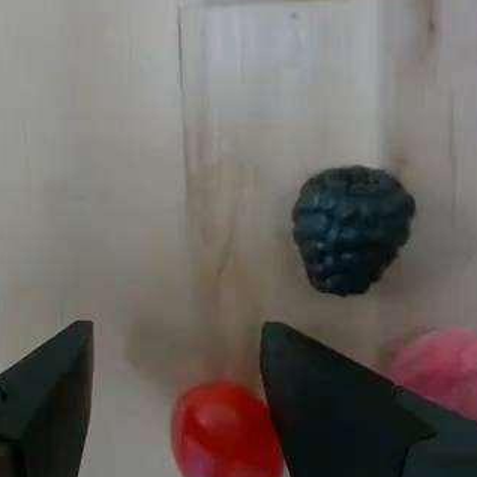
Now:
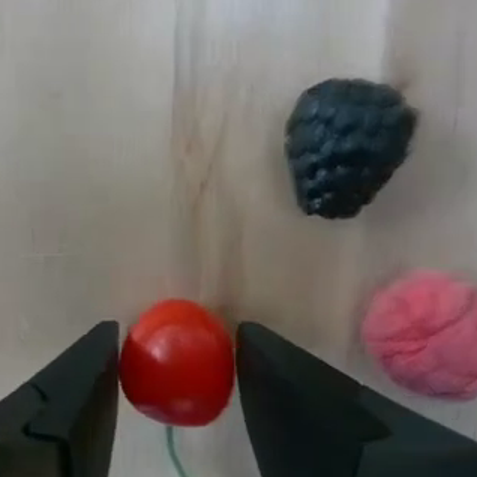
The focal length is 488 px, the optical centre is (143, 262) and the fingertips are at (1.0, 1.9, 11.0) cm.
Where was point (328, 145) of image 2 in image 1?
[332, 234]
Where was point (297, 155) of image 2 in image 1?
[305, 241]
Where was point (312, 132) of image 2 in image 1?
[316, 222]
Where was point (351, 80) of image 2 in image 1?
[349, 168]
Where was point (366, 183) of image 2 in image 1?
[372, 266]
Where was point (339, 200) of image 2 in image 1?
[348, 281]
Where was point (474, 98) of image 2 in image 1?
[470, 173]
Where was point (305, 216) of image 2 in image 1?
[319, 293]
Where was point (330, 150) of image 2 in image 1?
[334, 239]
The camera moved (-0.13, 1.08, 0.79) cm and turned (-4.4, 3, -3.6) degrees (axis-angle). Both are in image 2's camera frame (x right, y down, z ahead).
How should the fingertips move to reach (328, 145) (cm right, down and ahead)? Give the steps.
Same point in image 1: (332, 234)
Lens distortion: small
Without the rotation = (332, 234) rotated by (4.4, -3, 3.6) degrees = (307, 208)
Disparity in y = 208 - 145 = 63 px
Pixels from centre = 208 - 262 = -54 px
Depth = (focal length × move down - pixels from centre × move ahead) / disparity = (488 × 1.08 - (-54) × 0.79) / 63 = (527.04 - (-42.66)) / 63 = 569.7 / 63 = 9.0 cm
Right of the camera = (x - centre x) × depth / focal length = (328 - 143) × 9.0 / 488 = 3.4 cm
Down from the camera = (y - centre y) × depth / focal length = (145 - 262) × 9.0 / 488 = -2.2 cm
Offset = (right, down, depth) - fingertips = (3.4, -2.2, 9.0) - (1.0, 1.9, 11.0) = (2.4, -4.1, -2.0) cm
Would the fingertips close on that exact spot? no
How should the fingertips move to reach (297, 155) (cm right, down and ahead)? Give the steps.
Same point in image 1: (305, 241)
Lens distortion: small
Without the rotation = (305, 241) rotated by (4.4, -3, 3.6) degrees = (280, 213)
Disparity in y = 213 - 155 = 58 px
Pixels from centre = 213 - 262 = -49 px
Depth = (focal length × move down - pixels from centre × move ahead) / disparity = (488 × 1.08 - (-49) × 0.79) / 58 = (527.04 - (-38.71)) / 58 = 565.75 / 58 = 9.8 cm
Right of the camera = (x - centre x) × depth / focal length = (297 - 143) × 9.8 / 488 = 3.1 cm
Down from the camera = (y - centre y) × depth / focal length = (155 - 262) × 9.8 / 488 = -2.1 cm
Offset = (right, down, depth) - fingertips = (3.1, -2.1, 9.8) - (1.0, 1.9, 11.0) = (2.1, -4.0, -1.2) cm
Would the fingertips close on that exact spot? no
